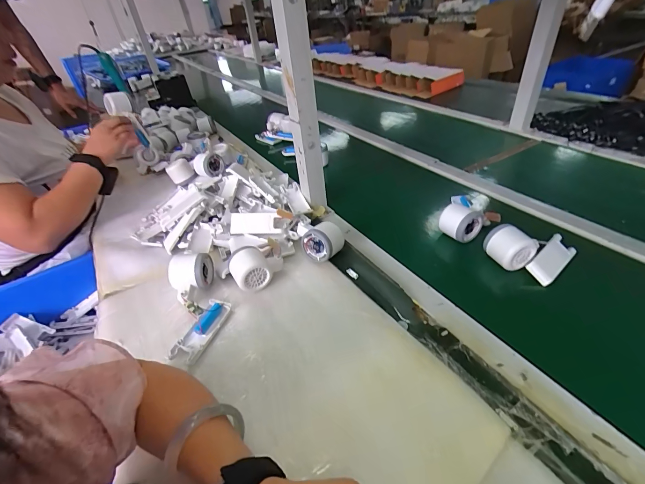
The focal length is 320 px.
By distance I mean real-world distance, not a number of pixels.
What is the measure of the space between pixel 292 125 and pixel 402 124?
2.113ft

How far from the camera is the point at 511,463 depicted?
304mm

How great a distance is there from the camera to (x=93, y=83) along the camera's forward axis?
1.904m

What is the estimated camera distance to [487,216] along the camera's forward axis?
61.4cm

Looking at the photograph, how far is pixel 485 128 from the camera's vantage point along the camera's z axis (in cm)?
103.7

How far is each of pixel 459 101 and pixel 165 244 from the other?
1361 millimetres

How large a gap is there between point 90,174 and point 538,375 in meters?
0.887

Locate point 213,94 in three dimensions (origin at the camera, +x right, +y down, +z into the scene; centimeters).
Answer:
(-68.1, -92.4, 201.5)

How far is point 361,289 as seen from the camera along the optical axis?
505 mm

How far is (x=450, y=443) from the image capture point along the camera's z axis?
0.320 meters

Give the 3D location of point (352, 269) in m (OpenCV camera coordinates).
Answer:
(0.049, 0.046, 0.535)

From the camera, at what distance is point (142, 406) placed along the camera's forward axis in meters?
0.305

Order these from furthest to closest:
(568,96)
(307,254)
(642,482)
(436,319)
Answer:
(568,96)
(307,254)
(436,319)
(642,482)

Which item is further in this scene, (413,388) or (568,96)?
(568,96)

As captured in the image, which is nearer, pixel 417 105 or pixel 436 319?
pixel 436 319

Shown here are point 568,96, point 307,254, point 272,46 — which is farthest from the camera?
point 272,46

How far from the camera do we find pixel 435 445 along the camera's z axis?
0.321 m

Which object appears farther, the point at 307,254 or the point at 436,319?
the point at 307,254

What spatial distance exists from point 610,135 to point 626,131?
0.156 ft

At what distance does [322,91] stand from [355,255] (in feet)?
4.181

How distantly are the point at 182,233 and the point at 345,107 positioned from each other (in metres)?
1.181

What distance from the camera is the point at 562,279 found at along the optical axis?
48.7 cm

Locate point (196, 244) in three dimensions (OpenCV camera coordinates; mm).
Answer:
(-231, 5, 590)
